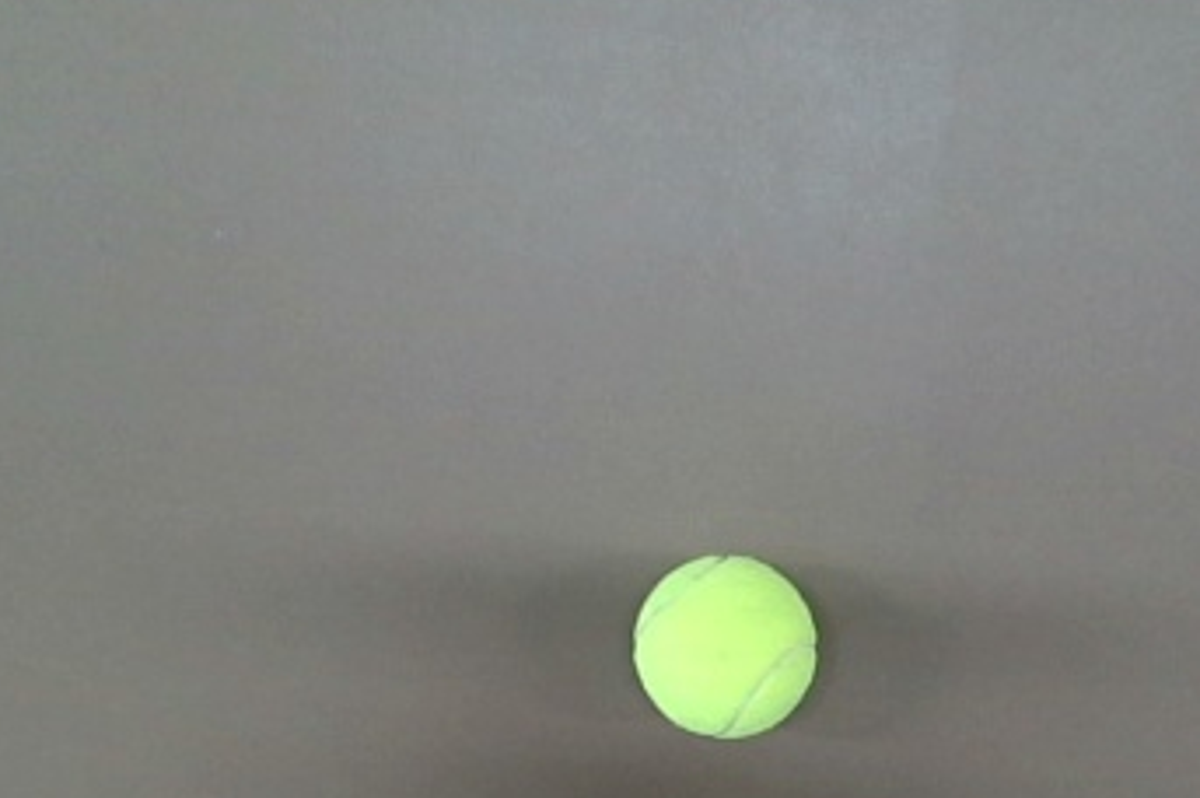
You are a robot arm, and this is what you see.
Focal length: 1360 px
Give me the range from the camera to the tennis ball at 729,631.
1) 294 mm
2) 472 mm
2) 472 mm
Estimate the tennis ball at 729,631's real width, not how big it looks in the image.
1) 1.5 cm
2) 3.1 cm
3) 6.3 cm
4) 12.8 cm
3) 6.3 cm
